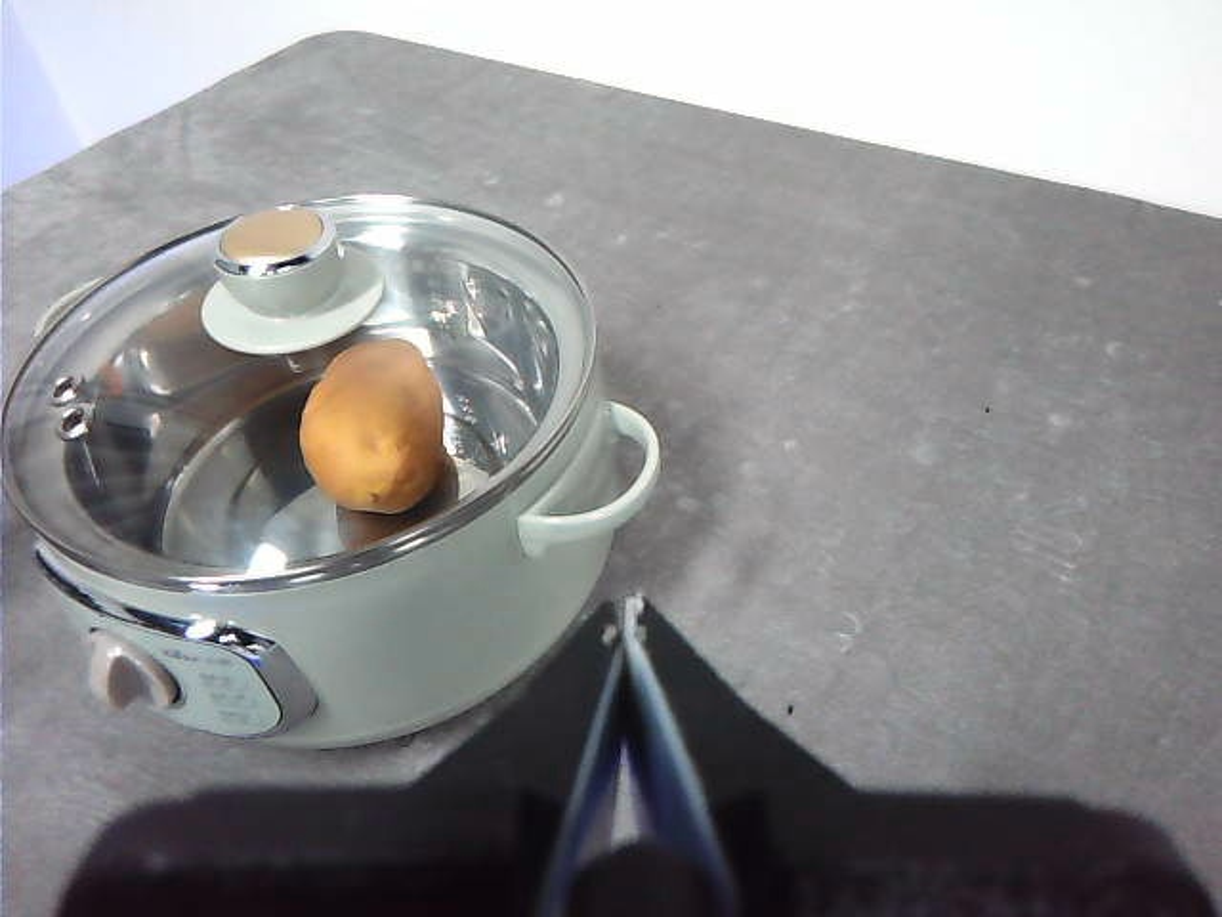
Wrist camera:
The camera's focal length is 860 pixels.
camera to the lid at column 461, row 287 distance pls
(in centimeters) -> Approximately 43.6 centimeters.
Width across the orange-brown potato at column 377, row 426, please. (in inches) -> About 2.5 inches across.
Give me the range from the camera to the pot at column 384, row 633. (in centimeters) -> I'd estimate 31.5 centimeters.
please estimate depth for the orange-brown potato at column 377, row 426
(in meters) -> 0.382 meters.
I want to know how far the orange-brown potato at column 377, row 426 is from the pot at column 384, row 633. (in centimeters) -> Just about 10.5 centimeters.
